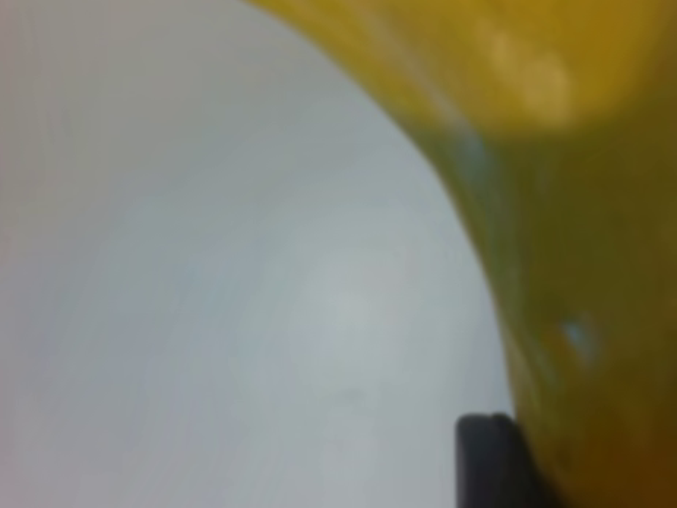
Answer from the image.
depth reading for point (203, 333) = 25.1 cm
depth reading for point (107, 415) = 26.4 cm
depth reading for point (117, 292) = 25.0 cm
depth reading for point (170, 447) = 26.5 cm
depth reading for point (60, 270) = 24.9 cm
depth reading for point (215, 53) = 22.5 cm
